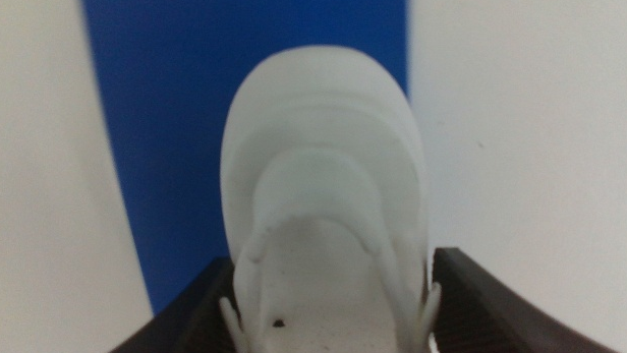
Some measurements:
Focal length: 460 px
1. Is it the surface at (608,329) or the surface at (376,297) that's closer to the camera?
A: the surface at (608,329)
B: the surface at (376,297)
B
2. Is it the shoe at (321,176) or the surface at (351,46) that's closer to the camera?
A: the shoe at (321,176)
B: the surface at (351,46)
A
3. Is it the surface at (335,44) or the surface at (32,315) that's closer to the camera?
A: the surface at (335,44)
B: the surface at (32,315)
A
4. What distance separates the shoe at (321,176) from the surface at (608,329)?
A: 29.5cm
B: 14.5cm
B
